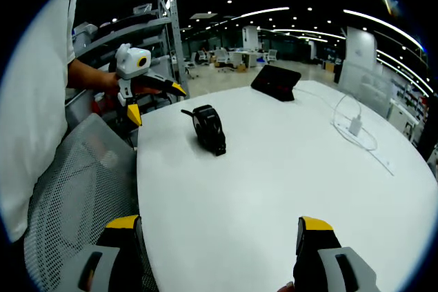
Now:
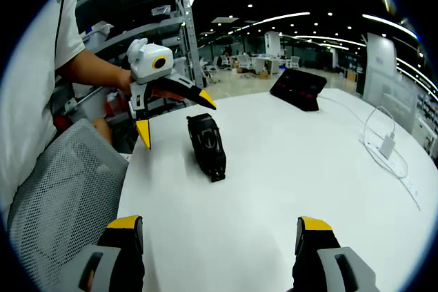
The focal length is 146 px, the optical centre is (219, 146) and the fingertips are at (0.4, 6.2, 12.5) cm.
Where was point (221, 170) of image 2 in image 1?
[222, 146]
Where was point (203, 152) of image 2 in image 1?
[208, 134]
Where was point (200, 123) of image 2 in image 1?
[204, 112]
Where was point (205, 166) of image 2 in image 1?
[210, 144]
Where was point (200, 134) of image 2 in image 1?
[206, 119]
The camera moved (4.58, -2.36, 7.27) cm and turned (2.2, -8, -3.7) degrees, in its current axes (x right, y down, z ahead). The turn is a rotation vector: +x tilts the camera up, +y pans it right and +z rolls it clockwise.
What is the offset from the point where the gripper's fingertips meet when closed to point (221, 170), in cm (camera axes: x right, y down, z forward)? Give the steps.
Same point in image 1: (222, 146)
Lens distortion: small
With the camera's turn undone = (222, 146) rotated by (-2.2, 8, 3.7) degrees = (242, 153)
Parallax in x = 242 - 221 = 21 px
Pixels from centre = 242 - 219 = 23 px
Depth = (focal length · move right - pixels from centre · move ahead) / parallax = (146 · 4.58 - 23 · 7.27) / 21 = (668.68 - 167.21) / 21 = 501.47 / 21 = 23.9 cm
Right of the camera = (x - centre x) · depth / focal length = (221 - 219) · 23.9 / 146 = 0.3 cm
Down from the camera = (y - centre y) · depth / focal length = (170 - 146) · 23.9 / 146 = 3.9 cm
Offset = (right, down, depth) - fingertips = (0.3, 3.9, 23.9) - (0.4, 6.2, 12.5) = (-0.1, -2.3, 11.4) cm
Between the fingers? no
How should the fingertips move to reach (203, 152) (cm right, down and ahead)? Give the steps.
Same point in image 1: (208, 134)
Lens distortion: small
With the camera's turn undone = (208, 134) rotated by (-2.2, 8, 3.7) degrees = (229, 140)
Parallax in x = 229 - 203 = 26 px
Pixels from centre = 229 - 219 = 10 px
Depth = (focal length · move right - pixels from centre · move ahead) / parallax = (146 · 4.58 - 10 · 7.27) / 26 = (668.68 - 72.7) / 26 = 595.98 / 26 = 22.9 cm
Right of the camera = (x - centre x) · depth / focal length = (203 - 219) · 22.9 / 146 = -2.5 cm
Down from the camera = (y - centre y) · depth / focal length = (152 - 146) · 22.9 / 146 = 0.9 cm
Offset = (right, down, depth) - fingertips = (-2.5, 0.9, 22.9) - (0.4, 6.2, 12.5) = (-2.9, -5.3, 10.4) cm
Between the fingers? no
